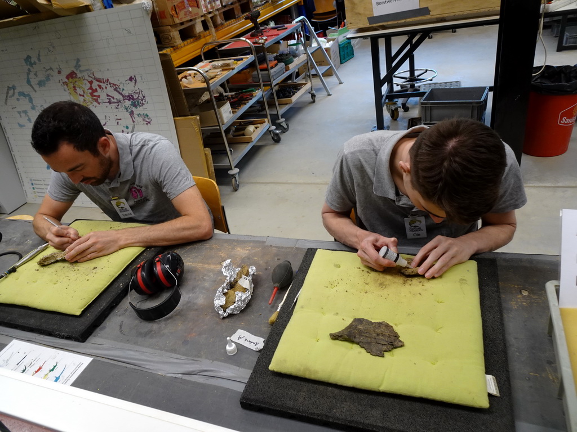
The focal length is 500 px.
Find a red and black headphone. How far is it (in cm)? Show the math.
Position in the image: (158, 283)
Endpoints: (145, 319), (168, 252)
Apparent size = √((168 − 145)² + (319 − 252)²) = 71 px
True size ≈ 14.8 cm
Distance = focal length × true size ÷ apparent size = 500 × 14.8 ÷ 71 = 104.2 cm
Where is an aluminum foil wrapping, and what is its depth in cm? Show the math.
Position in the image: (238, 295)
Endpoints: (223, 317), (239, 268)
Apparent size = √((239 − 223)² + (317 − 268)²) = 52 px
True size ≈ 10.4 cm
Distance = focal length × true size ÷ apparent size = 500 × 10.4 ÷ 52 = 100.0 cm
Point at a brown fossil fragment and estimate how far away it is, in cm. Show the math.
Position in the image: (370, 336)
Endpoints: (330, 333), (404, 342)
Apparent size = √((404 − 330)² + (342 − 333)²) = 75 px
True size ≈ 12.7 cm
Distance = focal length × true size ÷ apparent size = 500 × 12.7 ÷ 75 = 84.7 cm
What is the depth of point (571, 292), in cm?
78.8
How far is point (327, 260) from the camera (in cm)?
100.7
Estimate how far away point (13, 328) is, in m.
1.040
